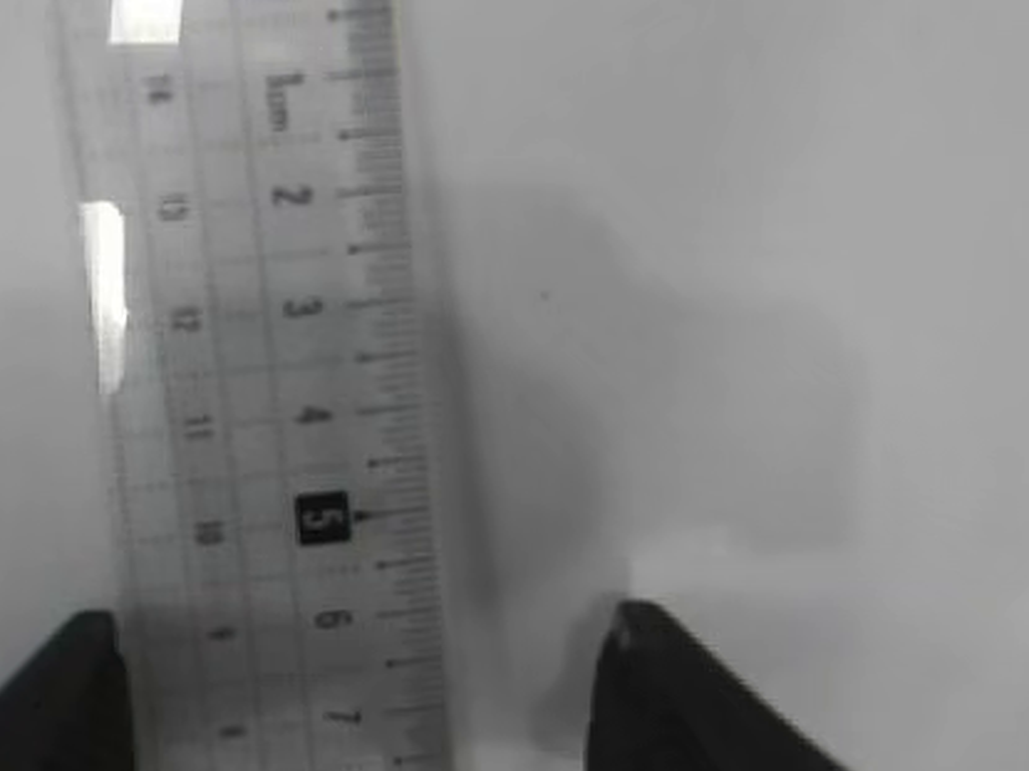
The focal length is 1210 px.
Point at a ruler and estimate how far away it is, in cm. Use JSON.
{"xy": [221, 23], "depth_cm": 10.9}
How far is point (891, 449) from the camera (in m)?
0.121
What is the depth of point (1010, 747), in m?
0.130
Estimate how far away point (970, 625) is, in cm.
12.6
